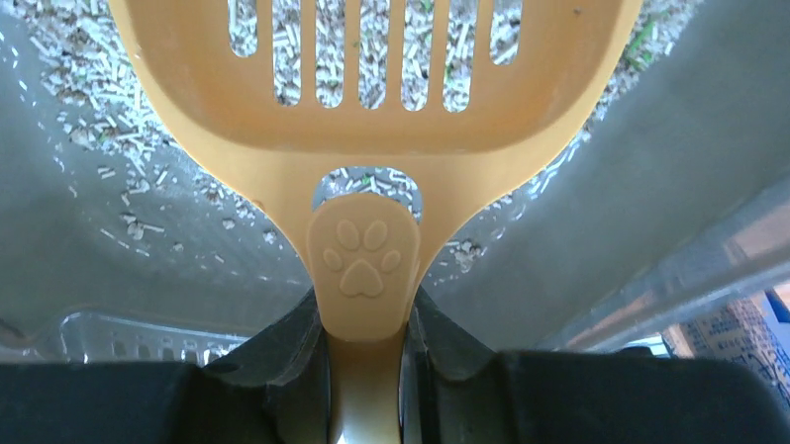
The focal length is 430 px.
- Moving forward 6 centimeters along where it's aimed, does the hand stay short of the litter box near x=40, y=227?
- No.
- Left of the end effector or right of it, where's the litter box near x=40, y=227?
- Left.
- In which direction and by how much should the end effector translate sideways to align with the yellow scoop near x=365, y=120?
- Right: 0.6 centimeters.
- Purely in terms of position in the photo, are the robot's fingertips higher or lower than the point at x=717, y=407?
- Higher.
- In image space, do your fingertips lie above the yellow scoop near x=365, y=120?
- No.
